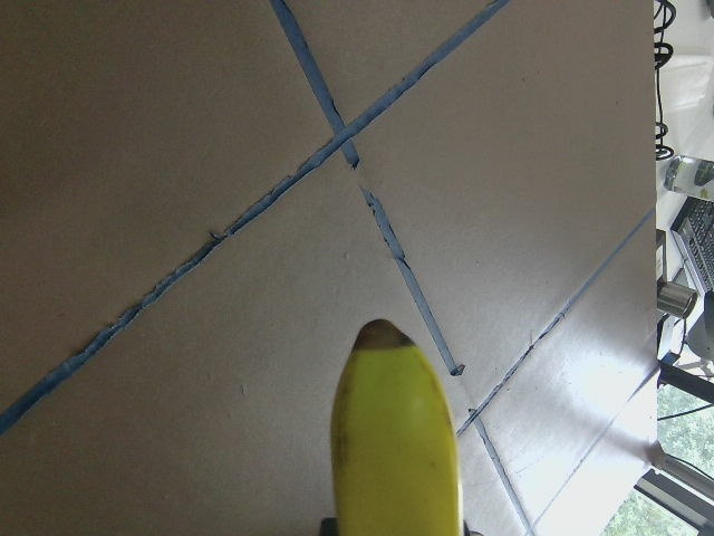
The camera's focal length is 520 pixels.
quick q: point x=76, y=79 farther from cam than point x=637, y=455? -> nope
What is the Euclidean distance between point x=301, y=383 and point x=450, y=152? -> 22.5 cm
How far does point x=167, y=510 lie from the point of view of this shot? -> 37.7 cm
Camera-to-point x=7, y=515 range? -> 30.2 cm
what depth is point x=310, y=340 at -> 40.6 cm
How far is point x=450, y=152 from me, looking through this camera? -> 43.0 cm
